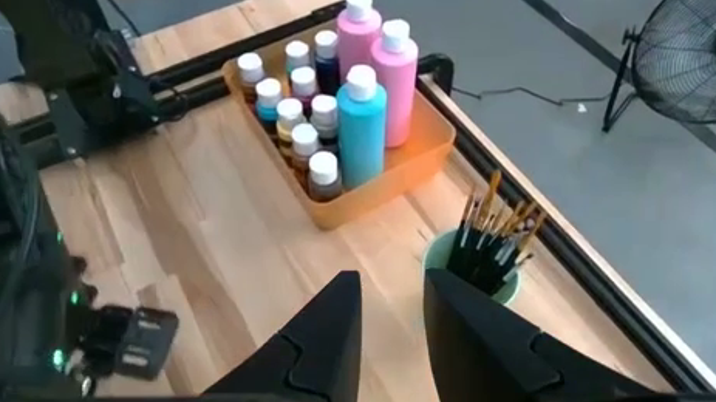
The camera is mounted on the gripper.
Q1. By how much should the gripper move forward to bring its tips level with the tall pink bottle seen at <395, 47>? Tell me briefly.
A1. 44.1 cm along the approach axis.

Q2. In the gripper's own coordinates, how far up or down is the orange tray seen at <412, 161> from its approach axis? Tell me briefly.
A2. It's 9.3 cm down in the gripper's frame.

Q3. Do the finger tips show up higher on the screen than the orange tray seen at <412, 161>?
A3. No.

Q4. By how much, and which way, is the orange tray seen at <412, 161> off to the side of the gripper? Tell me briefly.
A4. From here, 5.6 cm right.

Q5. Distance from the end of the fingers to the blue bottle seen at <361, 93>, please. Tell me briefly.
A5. Estimated at 38.2 cm.

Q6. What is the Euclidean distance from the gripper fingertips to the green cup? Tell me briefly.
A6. Approximately 34.3 cm.

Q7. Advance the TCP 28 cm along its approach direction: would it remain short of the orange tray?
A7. Yes

